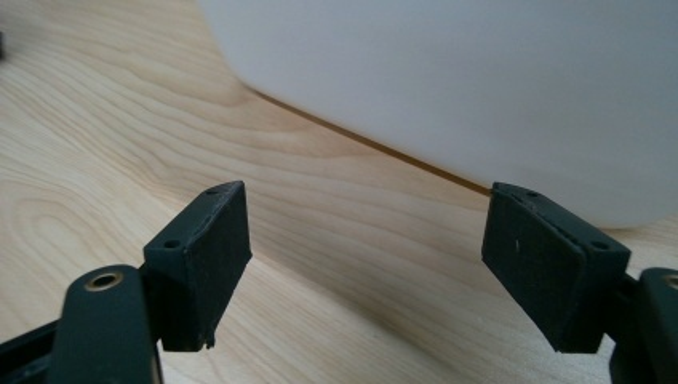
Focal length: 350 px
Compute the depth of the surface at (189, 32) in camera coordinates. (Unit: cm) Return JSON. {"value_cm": 28.1}
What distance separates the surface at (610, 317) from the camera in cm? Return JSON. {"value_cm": 6.8}
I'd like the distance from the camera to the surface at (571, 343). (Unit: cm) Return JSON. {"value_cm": 7.2}
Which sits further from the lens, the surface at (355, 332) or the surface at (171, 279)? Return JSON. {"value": "surface at (355, 332)"}
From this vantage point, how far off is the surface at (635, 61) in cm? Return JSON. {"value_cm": 8.3}
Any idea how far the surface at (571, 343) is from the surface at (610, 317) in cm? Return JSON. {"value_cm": 0.9}
